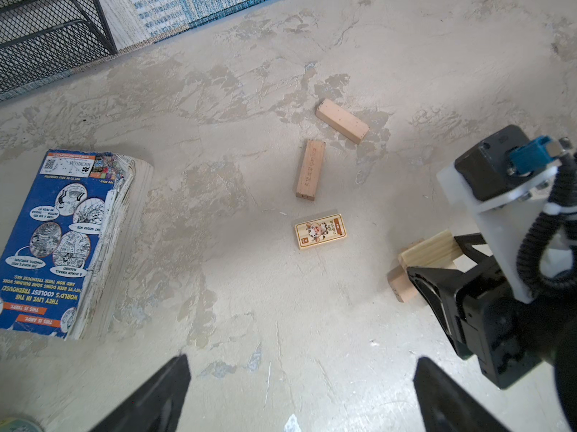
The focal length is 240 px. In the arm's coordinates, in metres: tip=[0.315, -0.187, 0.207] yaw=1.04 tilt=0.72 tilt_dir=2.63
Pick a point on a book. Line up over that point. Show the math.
Book: pixel (52, 291)
Spot straight below the gripper: (303, 299)
Error right in the picture ~ -0.269 m
Error up in the picture ~ 0.012 m
Picture right, in the arm's axes = (cos(yaw), sin(yaw)) = (cos(1.04), sin(1.04)) = (0.506, 0.862)
Picture up, in the arm's axes = (-sin(yaw), cos(yaw)) = (-0.862, 0.506)
Move = error right * picture right + error up * picture up = -0.269 * (0.506, 0.862) + 0.012 * (-0.862, 0.506) = (-0.146, -0.226) m
Goal = tip + move = (0.315, -0.187) + (-0.146, -0.226) = (0.169, -0.413) m
Length of the move = sqrt((-0.146)**2 + (-0.226)**2) = 0.269 m
Lined up before the move (within 0.02 m)? 0.269 >= 0.02, so no
